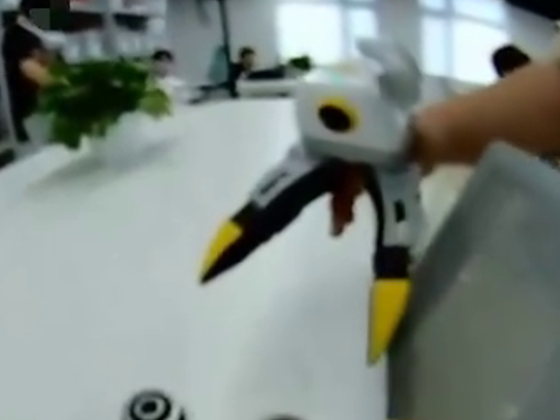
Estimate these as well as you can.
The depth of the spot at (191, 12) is 4.22 m.
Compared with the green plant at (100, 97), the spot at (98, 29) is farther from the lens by 2.19 m.
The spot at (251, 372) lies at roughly 0.25 m from the camera.
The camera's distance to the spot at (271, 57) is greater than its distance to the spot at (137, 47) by 1.25 m.
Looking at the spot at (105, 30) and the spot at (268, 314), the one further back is the spot at (105, 30).
